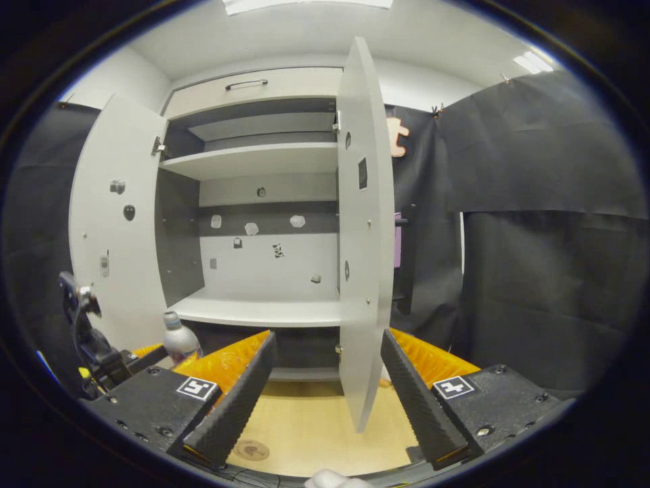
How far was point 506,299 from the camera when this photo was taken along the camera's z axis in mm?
655

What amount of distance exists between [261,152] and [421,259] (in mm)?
928

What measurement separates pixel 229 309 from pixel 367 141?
0.560 meters

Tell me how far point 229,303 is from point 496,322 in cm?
107.4

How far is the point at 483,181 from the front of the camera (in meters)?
0.762

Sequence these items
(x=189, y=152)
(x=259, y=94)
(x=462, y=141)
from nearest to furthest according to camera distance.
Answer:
1. (x=259, y=94)
2. (x=189, y=152)
3. (x=462, y=141)

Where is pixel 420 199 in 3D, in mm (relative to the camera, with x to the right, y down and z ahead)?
(490, -260, 1017)

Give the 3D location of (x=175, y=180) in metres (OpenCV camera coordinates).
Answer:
(-0.445, -0.217, 0.508)

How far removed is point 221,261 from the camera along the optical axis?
2.287 feet

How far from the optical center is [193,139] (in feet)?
1.861

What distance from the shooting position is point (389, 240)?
0.213 metres

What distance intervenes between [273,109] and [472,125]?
0.940 meters

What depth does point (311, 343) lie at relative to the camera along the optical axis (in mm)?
690

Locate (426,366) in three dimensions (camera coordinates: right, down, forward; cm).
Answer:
(5.5, 7.5, 9.1)

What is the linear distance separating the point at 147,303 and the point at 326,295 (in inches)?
21.41

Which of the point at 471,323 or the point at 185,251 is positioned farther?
the point at 471,323

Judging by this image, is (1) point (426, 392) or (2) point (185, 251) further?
(2) point (185, 251)

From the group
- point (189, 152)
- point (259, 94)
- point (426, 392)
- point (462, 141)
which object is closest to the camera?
point (426, 392)

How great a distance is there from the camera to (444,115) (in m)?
0.923

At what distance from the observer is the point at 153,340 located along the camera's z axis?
1.191ft

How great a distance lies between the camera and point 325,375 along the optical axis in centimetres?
53.9

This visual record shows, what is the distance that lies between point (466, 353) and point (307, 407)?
35.40 inches

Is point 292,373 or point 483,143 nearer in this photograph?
point 292,373
